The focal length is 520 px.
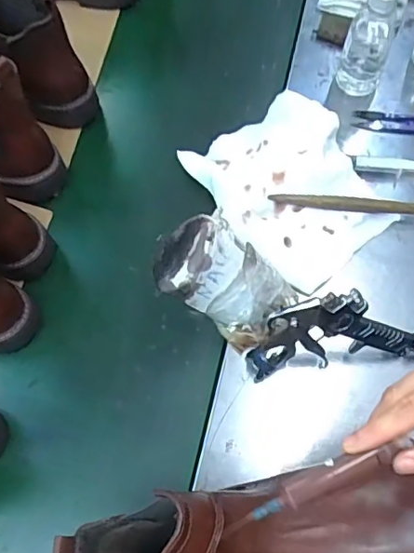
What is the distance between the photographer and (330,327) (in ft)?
1.642

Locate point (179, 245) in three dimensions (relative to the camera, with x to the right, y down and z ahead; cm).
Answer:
(-2.4, -2.5, 49.9)

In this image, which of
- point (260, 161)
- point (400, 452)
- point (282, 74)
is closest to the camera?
point (400, 452)

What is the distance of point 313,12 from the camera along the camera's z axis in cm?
79.0

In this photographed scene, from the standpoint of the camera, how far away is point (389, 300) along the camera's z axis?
1.927ft

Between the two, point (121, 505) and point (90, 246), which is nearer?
point (121, 505)

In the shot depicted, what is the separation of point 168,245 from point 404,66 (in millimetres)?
481

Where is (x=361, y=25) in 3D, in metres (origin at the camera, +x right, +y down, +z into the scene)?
(0.193, -0.301, 0.673)

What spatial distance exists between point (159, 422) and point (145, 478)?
0.063 meters

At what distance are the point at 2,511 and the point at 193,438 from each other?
212 mm

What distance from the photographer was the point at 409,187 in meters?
0.660

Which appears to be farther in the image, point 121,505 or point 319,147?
point 319,147

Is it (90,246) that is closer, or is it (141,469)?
(141,469)

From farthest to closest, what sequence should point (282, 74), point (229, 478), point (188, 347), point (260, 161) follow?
point (282, 74), point (260, 161), point (188, 347), point (229, 478)

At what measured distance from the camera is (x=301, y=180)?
624mm

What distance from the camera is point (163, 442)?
55.7cm

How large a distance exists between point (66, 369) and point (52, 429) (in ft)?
0.227

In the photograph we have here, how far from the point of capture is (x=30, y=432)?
1.864ft

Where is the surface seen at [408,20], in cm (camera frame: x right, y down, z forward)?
(29.2, -35.6, 77.6)

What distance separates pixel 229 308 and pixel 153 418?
0.166 m

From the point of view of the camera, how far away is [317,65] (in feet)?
2.405

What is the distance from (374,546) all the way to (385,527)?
0.61 inches

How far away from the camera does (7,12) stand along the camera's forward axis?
0.665 meters
